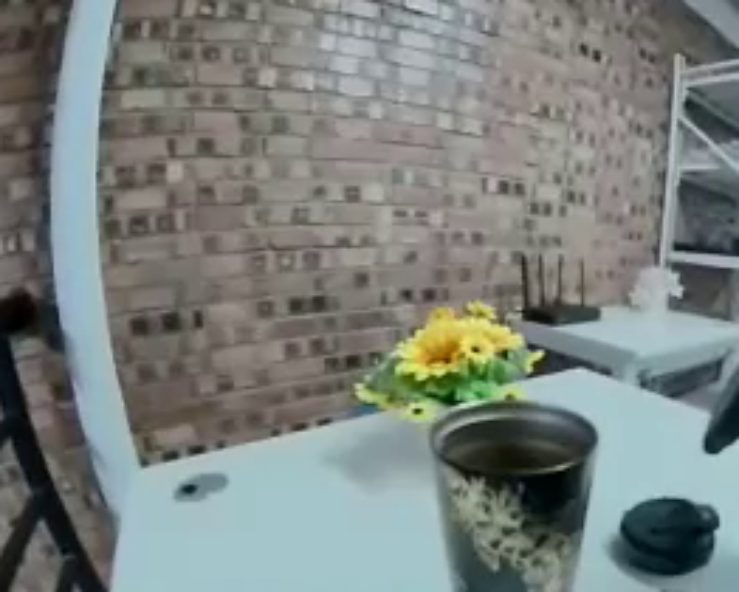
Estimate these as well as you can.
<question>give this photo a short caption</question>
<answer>dark tumbler and yellow flowers on a white table</answer>
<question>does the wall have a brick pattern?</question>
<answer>yes, it does</answer>
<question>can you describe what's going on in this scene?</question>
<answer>a white table stands by a brick-patterned wall, with an open dark cup, a black lid-like object and a bunch of yellow flowers on it. behind it there's another white table with a black device that has upright antennas, plus a white shelving unit on the right.</answer>
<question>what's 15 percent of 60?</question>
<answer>9</answer>
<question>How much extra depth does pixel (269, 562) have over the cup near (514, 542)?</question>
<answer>18.9 centimetres</answer>
